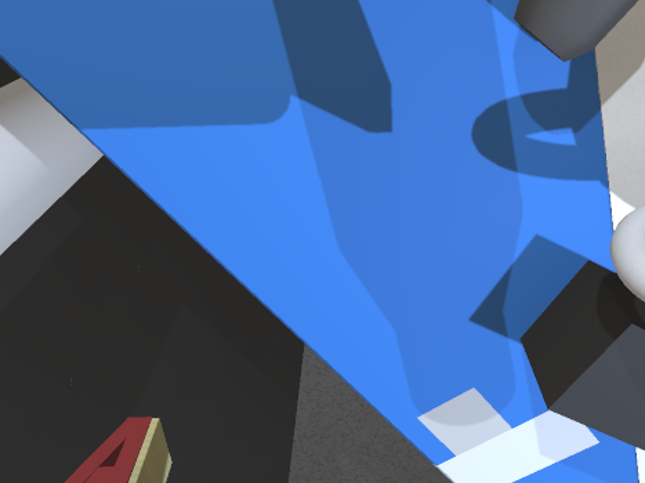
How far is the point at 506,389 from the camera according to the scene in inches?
8.22

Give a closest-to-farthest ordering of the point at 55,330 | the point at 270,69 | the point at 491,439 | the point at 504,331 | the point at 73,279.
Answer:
the point at 270,69
the point at 504,331
the point at 491,439
the point at 55,330
the point at 73,279

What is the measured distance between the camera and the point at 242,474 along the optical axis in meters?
0.674

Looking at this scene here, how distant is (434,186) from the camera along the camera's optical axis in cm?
17.1

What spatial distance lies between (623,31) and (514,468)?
16.7 centimetres

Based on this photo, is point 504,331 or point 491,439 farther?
point 491,439

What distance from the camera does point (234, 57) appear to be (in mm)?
155

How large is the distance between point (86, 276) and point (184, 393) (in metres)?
0.175

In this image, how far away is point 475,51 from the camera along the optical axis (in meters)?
0.151

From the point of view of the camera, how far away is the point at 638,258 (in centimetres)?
12.7

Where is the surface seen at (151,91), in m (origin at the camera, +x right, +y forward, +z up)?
(-0.047, 0.161, 0.041)

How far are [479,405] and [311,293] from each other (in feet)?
0.260

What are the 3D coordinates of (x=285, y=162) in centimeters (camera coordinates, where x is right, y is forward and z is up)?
(-1.1, 16.9, 2.3)

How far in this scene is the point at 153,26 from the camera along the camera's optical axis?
15.2 cm

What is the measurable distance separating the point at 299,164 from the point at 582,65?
81 millimetres

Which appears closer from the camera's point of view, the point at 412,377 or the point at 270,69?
the point at 270,69

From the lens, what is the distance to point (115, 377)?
1.990 ft
